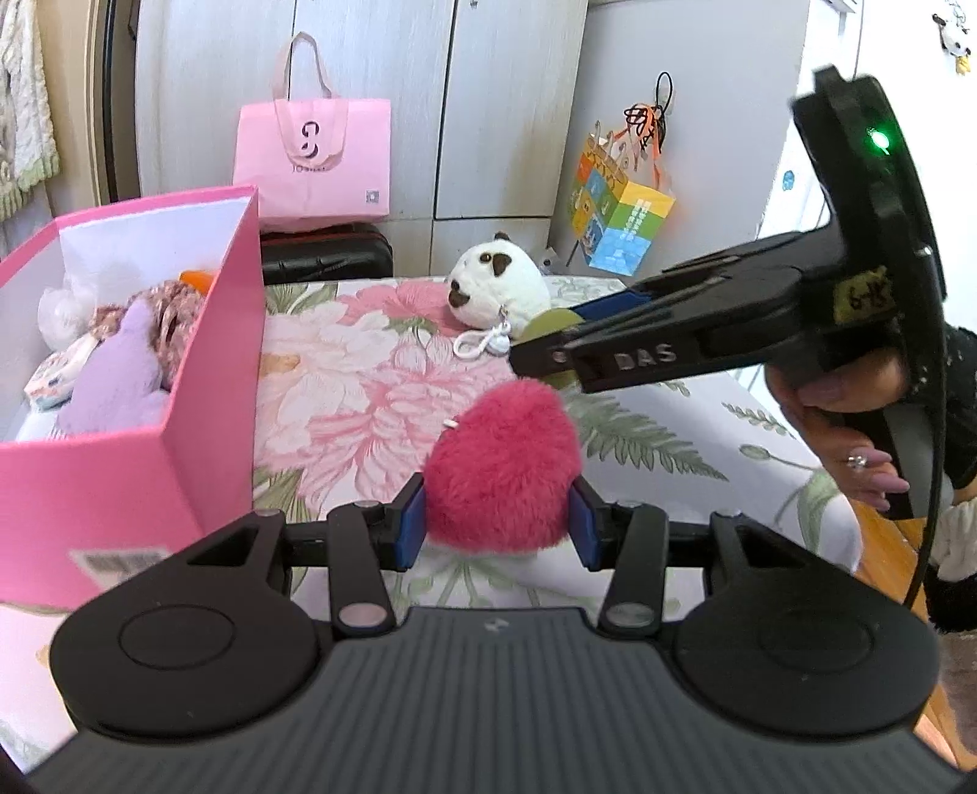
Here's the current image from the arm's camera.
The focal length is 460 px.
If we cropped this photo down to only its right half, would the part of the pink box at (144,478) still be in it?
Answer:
no
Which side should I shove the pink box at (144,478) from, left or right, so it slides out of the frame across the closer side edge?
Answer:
right
